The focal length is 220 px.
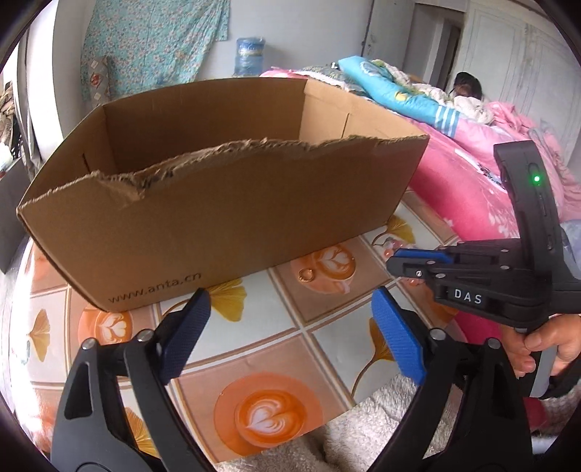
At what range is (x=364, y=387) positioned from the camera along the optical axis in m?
0.118

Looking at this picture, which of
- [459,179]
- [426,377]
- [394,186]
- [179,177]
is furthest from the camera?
[459,179]

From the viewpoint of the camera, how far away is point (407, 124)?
0.172 metres

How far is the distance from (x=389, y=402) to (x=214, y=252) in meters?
0.158

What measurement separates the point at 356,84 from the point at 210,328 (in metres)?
0.834

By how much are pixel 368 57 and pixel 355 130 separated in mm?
2641

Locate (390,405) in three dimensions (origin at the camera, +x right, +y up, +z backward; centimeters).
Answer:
(6.8, -12.1, -10.9)

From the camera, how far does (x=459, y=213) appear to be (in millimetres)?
277

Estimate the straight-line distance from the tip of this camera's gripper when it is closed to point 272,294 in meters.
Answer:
0.038

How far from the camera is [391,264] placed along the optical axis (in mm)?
185

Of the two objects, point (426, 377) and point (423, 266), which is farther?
point (423, 266)

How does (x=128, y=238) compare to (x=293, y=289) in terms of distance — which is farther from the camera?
(x=293, y=289)

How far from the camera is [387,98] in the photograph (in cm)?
60.2

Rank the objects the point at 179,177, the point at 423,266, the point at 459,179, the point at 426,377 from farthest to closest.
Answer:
the point at 459,179
the point at 423,266
the point at 179,177
the point at 426,377

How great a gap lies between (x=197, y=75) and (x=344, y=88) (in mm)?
1653

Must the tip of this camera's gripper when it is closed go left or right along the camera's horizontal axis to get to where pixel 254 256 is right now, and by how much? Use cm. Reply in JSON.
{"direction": "left", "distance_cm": 2.7}

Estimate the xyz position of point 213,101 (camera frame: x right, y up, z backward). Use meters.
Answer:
(-0.103, 0.170, -0.244)

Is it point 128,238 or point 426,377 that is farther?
point 128,238

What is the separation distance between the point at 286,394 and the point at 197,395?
5.6 centimetres

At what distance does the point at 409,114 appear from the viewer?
1.885ft

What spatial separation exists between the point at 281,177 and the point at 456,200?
31.5 cm

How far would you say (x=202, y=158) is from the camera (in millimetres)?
85

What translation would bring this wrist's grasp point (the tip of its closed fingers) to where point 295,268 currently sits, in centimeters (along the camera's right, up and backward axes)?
(0.3, 0.4, -5.2)

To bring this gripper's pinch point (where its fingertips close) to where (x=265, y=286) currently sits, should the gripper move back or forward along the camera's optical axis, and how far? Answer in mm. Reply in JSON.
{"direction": "forward", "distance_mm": 36}

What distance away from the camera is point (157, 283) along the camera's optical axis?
0.413 feet

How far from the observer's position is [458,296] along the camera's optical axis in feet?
0.336

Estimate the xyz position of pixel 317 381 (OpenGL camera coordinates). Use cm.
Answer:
(1.6, -9.7, -12.0)
